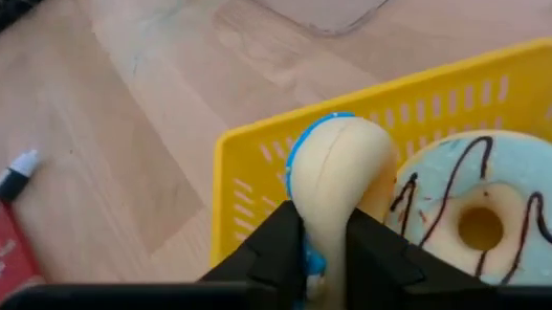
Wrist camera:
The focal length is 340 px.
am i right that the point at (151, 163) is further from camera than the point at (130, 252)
yes

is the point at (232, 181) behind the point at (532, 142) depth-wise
yes

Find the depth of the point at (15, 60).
Estimated at 472 mm.

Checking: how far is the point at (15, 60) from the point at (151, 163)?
It comes to 366 mm.

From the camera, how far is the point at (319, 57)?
255 mm from the camera.

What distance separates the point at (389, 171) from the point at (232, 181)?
I get 80 mm.

